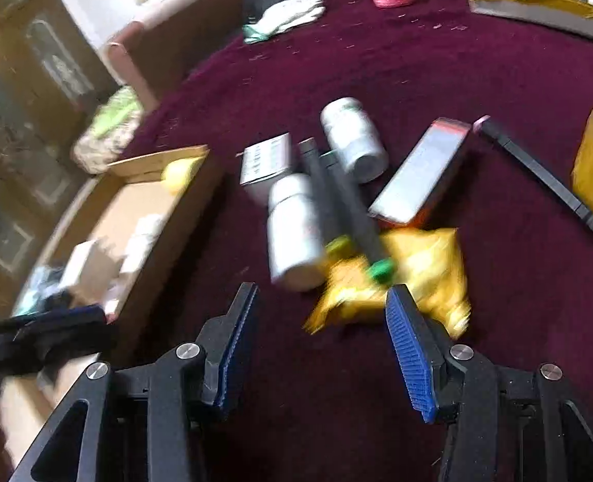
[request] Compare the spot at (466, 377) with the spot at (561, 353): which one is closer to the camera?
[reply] The spot at (466, 377) is closest.
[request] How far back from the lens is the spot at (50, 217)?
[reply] 2401mm, roughly.
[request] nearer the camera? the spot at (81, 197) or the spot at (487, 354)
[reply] Looks like the spot at (487, 354).
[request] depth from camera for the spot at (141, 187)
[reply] Depth: 368mm.
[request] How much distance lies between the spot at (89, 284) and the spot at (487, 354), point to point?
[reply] Close to 311mm.
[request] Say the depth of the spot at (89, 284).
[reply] The spot at (89, 284) sits about 247mm away.
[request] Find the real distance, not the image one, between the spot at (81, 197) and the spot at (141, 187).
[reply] approx 2840mm
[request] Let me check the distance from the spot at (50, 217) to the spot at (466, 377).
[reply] Somewhere around 3386mm.
